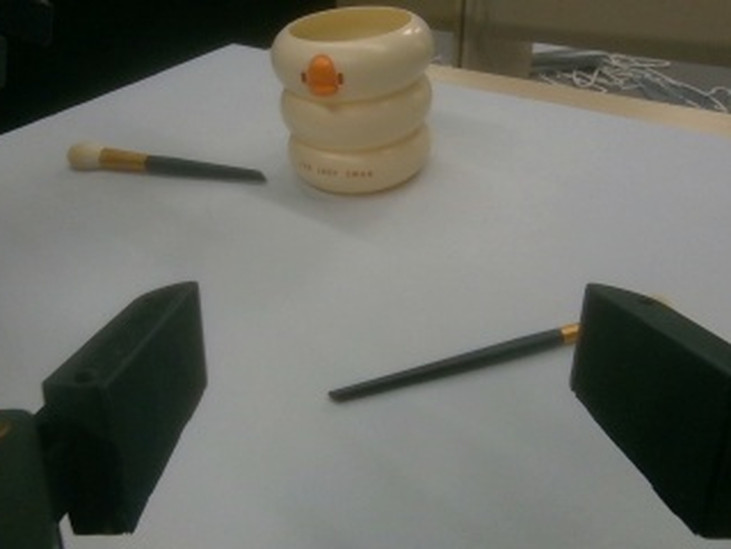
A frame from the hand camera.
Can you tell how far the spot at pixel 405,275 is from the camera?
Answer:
28 centimetres, roughly.
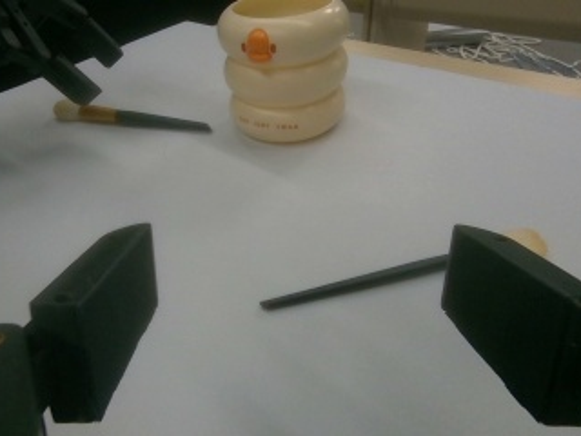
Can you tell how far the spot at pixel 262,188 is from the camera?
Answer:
29 centimetres, roughly.
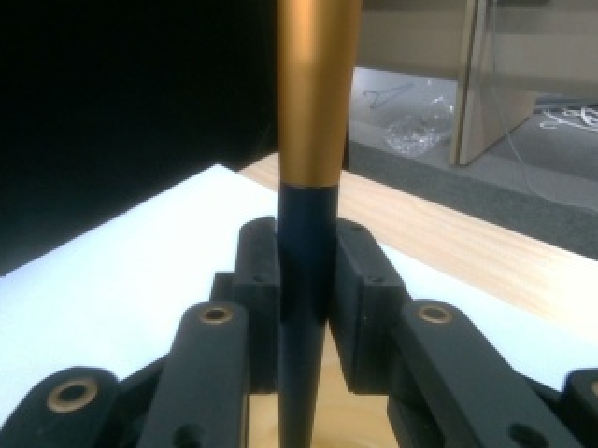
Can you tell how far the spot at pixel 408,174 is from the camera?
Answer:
165 centimetres, roughly.
